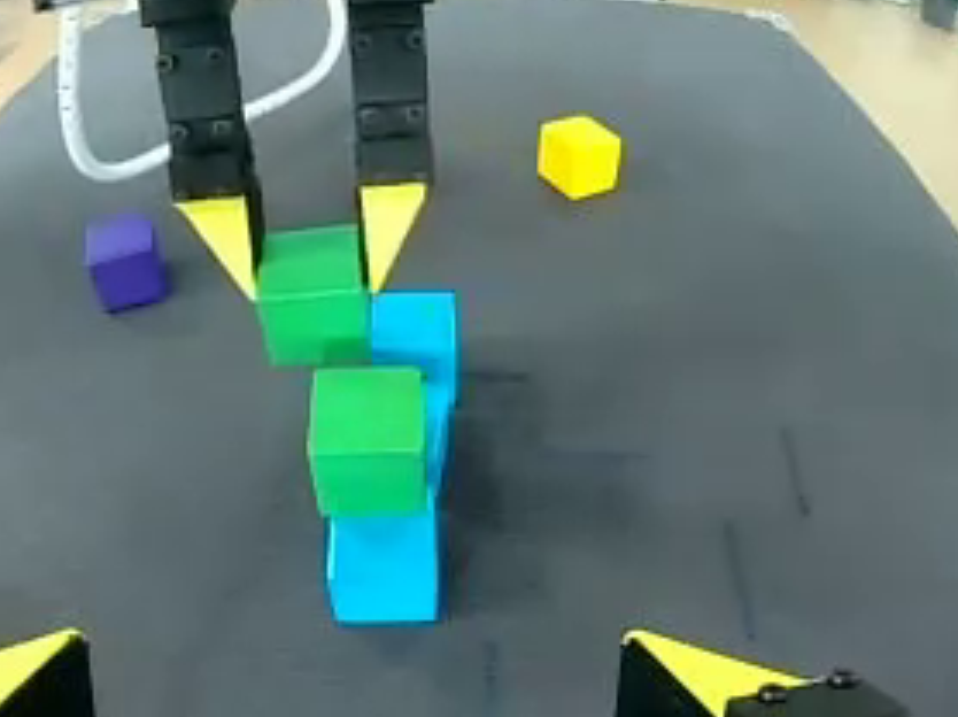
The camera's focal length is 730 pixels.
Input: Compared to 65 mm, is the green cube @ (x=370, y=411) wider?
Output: No
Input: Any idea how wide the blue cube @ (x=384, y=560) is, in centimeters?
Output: About 3.0 cm
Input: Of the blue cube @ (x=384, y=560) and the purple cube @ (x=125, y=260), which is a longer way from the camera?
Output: The purple cube
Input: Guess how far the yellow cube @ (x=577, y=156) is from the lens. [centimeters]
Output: About 34.2 cm
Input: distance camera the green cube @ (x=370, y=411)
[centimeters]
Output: About 19.0 cm
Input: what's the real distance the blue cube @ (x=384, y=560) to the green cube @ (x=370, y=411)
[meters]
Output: About 0.041 m
